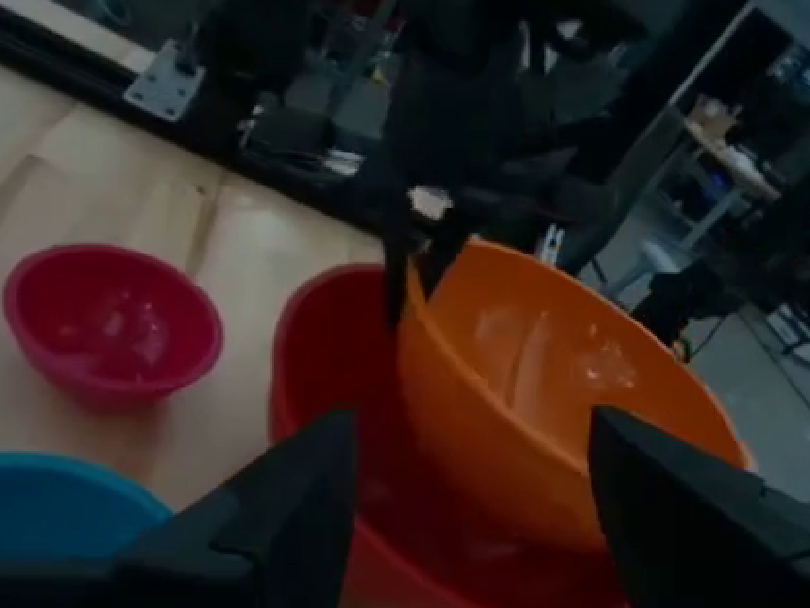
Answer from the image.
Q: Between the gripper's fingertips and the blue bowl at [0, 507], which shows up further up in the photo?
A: The gripper's fingertips.
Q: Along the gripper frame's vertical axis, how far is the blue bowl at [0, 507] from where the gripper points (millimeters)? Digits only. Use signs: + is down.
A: 104
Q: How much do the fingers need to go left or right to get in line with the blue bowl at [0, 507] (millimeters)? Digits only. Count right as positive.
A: -191
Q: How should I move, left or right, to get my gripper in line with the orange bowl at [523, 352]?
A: right
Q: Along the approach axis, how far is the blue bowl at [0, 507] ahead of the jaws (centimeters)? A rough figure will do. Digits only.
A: 12
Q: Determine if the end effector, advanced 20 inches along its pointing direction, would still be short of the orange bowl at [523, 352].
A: No.
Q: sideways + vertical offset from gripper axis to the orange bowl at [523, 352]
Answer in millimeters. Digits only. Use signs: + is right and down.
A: [50, 100]
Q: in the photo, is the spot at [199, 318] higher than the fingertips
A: Yes.
